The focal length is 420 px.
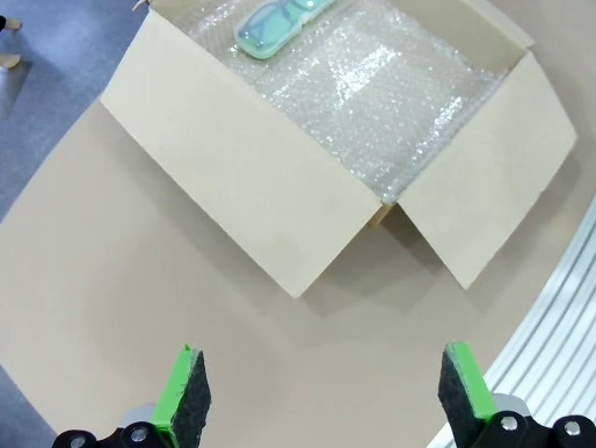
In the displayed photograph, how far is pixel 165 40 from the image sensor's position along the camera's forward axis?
417 millimetres

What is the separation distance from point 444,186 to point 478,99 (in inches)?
6.84

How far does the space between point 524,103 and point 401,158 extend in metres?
0.154

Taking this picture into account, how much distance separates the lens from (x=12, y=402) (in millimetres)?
1303

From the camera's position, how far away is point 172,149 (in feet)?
1.414

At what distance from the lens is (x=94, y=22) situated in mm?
1645

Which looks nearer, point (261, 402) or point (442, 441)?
point (261, 402)

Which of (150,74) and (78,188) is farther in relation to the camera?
(78,188)

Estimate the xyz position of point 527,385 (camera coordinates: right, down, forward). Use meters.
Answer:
(0.347, 0.243, 0.538)

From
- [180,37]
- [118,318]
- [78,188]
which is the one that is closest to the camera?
[180,37]

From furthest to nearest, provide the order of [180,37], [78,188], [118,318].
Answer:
[78,188] > [118,318] > [180,37]

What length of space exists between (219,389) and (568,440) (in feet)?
1.326

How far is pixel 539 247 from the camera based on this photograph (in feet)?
1.470

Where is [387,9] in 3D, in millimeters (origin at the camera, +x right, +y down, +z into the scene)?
(120, -290, 510)

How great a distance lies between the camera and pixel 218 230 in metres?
0.469

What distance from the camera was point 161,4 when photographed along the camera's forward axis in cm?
43.9

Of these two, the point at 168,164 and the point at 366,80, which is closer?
the point at 168,164

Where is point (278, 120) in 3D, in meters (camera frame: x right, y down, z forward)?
(-0.018, -0.096, 0.382)

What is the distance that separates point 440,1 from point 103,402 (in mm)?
627

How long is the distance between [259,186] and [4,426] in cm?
169.9

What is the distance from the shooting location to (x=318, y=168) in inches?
14.83

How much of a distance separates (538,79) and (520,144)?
0.084 meters

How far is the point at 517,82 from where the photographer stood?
380 mm
